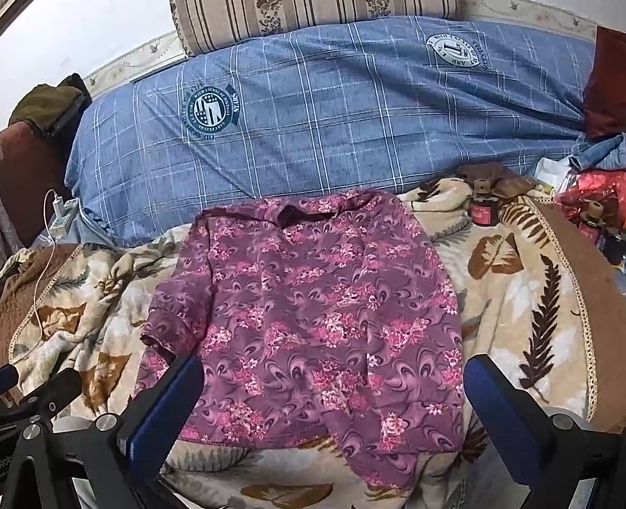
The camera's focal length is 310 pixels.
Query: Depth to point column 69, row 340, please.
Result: It's 18.0 inches away.
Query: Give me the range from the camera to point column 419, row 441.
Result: 10.2 inches from the camera.
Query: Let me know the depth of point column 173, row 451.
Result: 12.8 inches or so.
